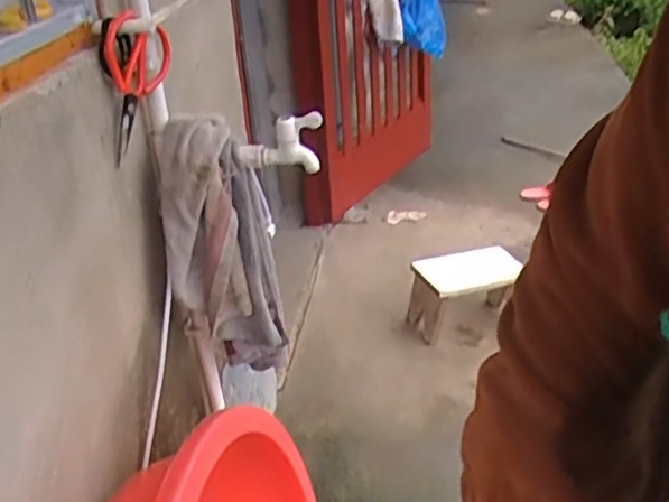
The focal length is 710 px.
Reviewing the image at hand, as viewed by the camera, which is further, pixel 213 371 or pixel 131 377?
pixel 213 371

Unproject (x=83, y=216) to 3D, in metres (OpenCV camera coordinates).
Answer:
(-0.295, -0.040, 0.827)

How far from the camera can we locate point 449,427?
1725 millimetres

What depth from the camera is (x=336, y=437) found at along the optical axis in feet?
5.702

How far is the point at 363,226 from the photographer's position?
2.924 meters

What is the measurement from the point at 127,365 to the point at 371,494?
0.805 metres

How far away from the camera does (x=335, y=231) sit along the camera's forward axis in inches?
111.20

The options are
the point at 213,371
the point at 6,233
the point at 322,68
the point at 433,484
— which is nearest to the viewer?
the point at 6,233

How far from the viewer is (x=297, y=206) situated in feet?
8.951

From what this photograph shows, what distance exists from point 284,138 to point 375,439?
38.77 inches

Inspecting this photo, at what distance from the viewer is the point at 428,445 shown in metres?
1.668

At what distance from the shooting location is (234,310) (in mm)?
1051

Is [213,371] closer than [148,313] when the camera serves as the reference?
No

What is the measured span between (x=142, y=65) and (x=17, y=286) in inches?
13.97

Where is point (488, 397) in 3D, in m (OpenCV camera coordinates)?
(0.086, 0.082, 0.406)

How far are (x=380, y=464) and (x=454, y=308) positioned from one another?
25.87 inches

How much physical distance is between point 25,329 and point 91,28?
40.8cm

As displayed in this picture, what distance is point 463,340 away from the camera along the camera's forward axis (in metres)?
2.142

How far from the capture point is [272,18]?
2.525 m

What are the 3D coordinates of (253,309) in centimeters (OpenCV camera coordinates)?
(-12.3, 8.9, 107.8)

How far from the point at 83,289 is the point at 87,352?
7.6 cm

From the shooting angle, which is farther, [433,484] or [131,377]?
[433,484]

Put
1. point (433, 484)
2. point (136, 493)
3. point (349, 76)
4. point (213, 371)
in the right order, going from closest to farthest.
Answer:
point (136, 493) < point (213, 371) < point (433, 484) < point (349, 76)
